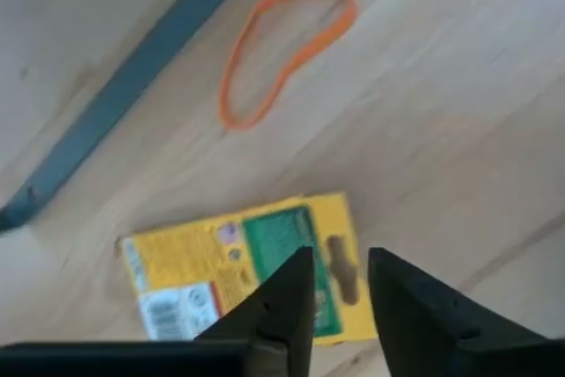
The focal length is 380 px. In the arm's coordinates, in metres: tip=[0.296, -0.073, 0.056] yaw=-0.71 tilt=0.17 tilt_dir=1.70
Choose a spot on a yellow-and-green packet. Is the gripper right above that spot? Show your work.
Yellow-and-green packet: at (235, 270)
Spot straight below the gripper: (347, 211)
Offset right in the image ~ -0.052 m
Offset up in the image ~ -0.032 m
Image right, in the arm's axes = (cos(yaw), sin(yaw)) = (cos(-0.71), sin(-0.71)) = (0.758, -0.652)
Image up, in the arm's axes = (-sin(yaw), cos(yaw)) = (0.652, 0.758)
Move = offset right * image right + offset up * image up = -0.052 * (0.758, -0.652) + (-0.032) * (0.652, 0.758) = (-0.060, 0.010) m
New position = tip + move = (0.296, -0.073) + (-0.060, 0.010) = (0.236, -0.063) m
Length of the move = sqrt((-0.060)**2 + 0.010**2) = 0.061 m
Lined up (within 0.02 m)? 0.061 >= 0.02, so no
